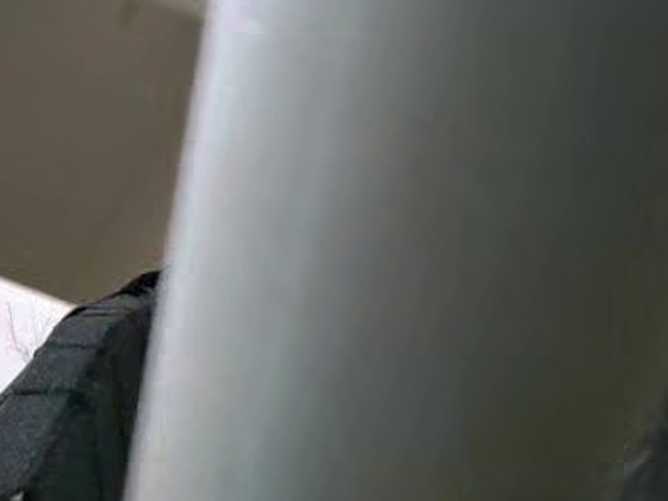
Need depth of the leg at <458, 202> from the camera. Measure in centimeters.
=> about 4 cm
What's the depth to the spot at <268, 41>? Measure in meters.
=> about 0.05 m
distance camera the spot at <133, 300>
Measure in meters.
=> about 0.08 m
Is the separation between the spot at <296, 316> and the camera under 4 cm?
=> no
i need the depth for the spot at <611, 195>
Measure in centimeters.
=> about 4 cm
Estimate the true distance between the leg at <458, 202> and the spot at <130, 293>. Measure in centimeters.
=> about 5 cm
